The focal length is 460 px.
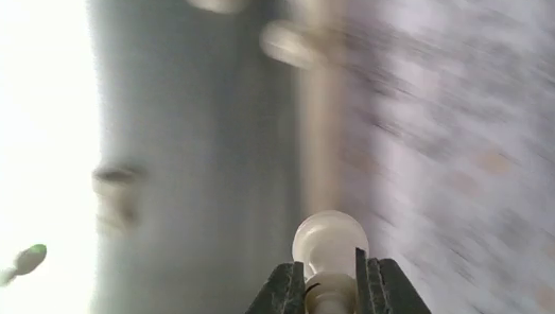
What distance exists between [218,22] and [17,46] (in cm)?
8.4

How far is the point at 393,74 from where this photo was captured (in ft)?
0.689

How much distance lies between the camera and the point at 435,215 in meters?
0.227

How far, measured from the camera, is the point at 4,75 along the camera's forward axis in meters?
0.204

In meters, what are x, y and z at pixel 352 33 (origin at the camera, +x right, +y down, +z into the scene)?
(0.035, -0.057, 0.205)

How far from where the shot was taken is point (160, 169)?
214mm

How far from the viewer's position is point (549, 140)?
0.219 meters

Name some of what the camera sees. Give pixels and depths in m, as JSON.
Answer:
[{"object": "gold-rimmed tray", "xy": [317, 25], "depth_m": 0.199}]

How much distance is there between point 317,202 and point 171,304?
8.6 centimetres

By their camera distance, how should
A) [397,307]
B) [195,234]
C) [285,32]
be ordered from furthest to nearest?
[195,234] → [285,32] → [397,307]

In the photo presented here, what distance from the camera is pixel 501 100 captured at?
21.4cm

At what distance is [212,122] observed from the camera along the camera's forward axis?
0.210 m

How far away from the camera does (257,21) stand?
0.200 metres

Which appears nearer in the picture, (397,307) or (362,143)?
(397,307)

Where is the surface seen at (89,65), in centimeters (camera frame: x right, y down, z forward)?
(-8.0, -4.0, 20.3)

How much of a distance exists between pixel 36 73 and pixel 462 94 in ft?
0.632

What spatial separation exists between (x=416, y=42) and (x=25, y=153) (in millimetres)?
182

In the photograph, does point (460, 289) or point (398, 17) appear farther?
point (460, 289)
